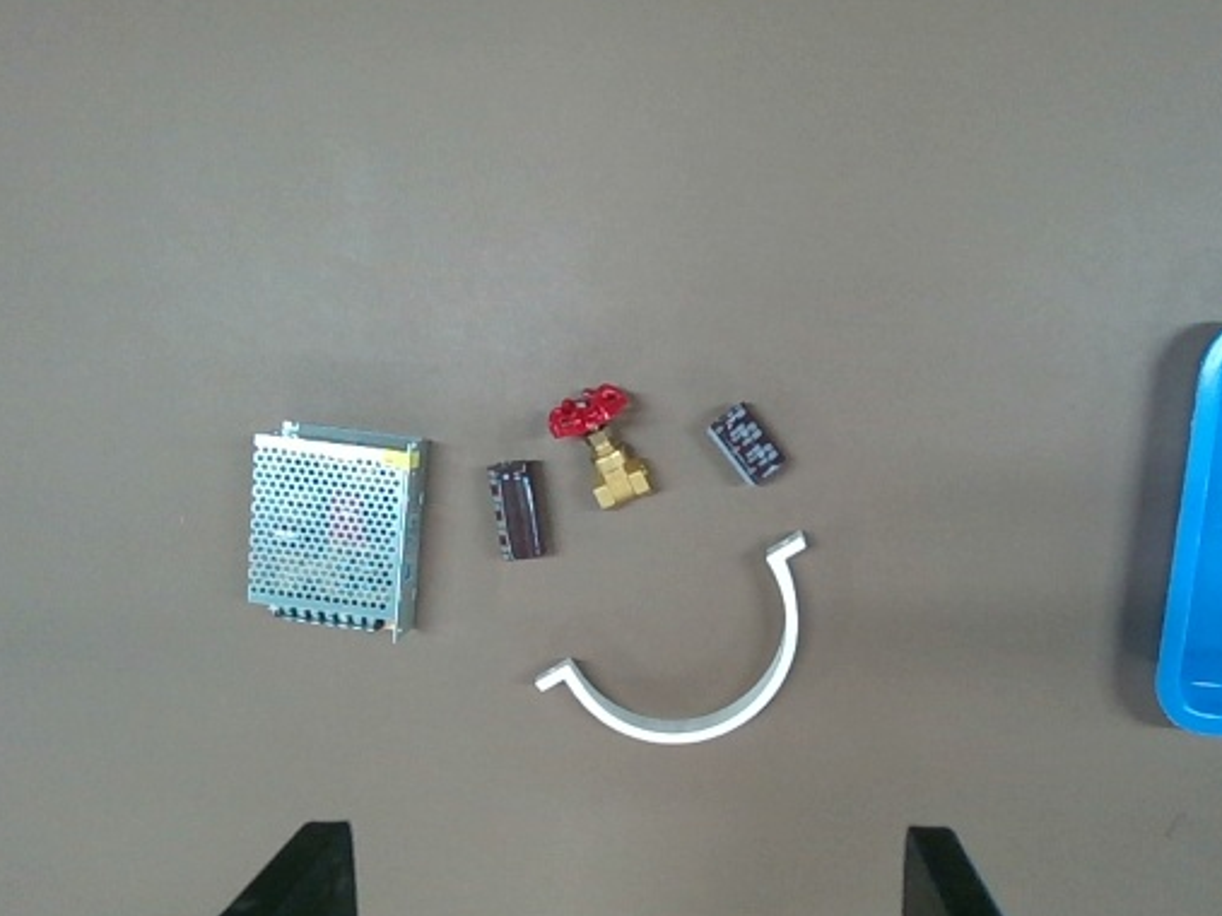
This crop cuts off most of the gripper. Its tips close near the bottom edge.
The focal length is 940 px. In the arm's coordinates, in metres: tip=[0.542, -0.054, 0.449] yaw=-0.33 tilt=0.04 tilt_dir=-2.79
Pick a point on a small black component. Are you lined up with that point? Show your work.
Small black component: at (736, 430)
Where the gripper would land: (695, 538)
Error right in the picture ≈ 0.027 m
Error up in the picture ≈ 0.072 m
Picture right, in the arm's axes = (cos(yaw), sin(yaw)) = (cos(-0.33), sin(-0.33)) = (0.946, -0.324)
Picture up, in the arm's axes = (-sin(yaw), cos(yaw)) = (0.324, 0.946)
Move = error right × picture right + error up × picture up = 0.027 × (0.946, -0.324) + 0.072 × (0.324, 0.946) = (0.049, 0.059) m
Goal = tip + move = (0.542, -0.054) + (0.049, 0.059) = (0.591, 0.005) m
Distance to move = √(0.049² + 0.059²) = 0.077 m
Lined up (within 0.02 m)? 0.077 ≥ 0.02, so no
